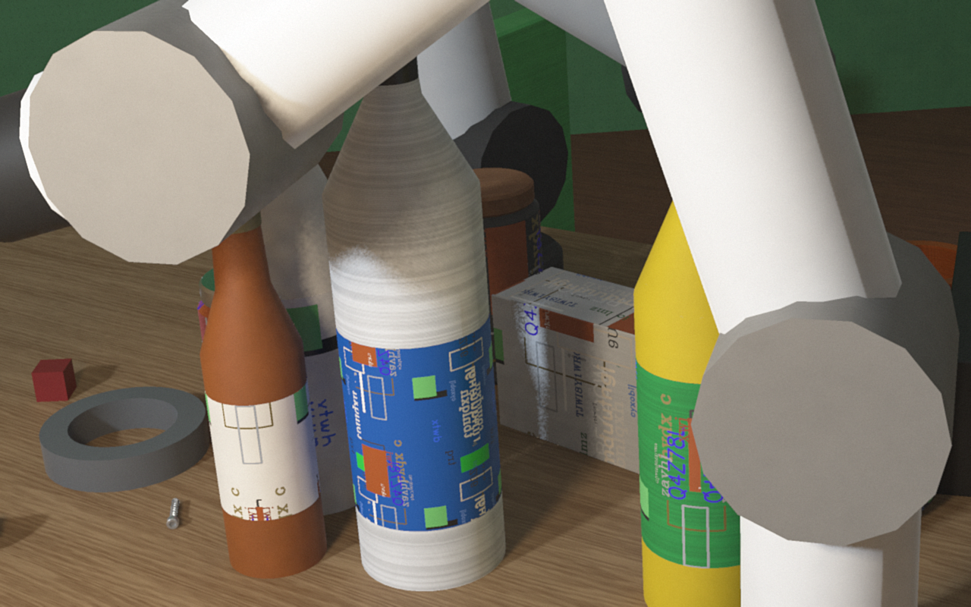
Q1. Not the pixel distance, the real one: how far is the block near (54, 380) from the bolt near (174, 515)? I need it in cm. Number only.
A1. 23.4

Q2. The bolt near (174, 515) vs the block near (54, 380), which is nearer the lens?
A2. bolt

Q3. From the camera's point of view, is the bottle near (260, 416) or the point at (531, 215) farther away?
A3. point at (531, 215)

